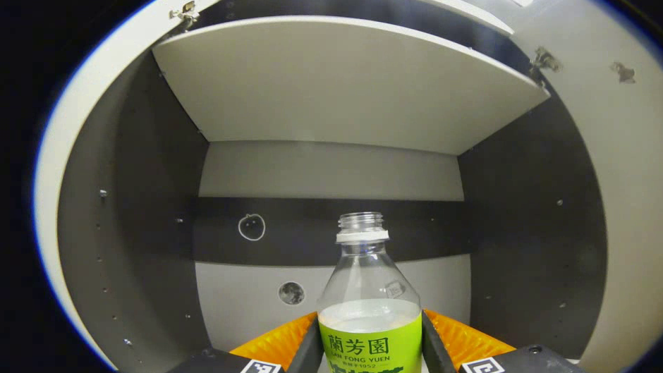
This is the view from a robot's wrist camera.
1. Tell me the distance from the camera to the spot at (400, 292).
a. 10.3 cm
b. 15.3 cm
a
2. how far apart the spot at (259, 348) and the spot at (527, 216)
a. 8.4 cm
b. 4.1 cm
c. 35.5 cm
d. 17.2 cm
c
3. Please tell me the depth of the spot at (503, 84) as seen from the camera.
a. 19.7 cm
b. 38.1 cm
a
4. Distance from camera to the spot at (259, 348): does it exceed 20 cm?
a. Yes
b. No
b
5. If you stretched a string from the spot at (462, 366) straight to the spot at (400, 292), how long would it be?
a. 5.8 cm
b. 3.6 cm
a
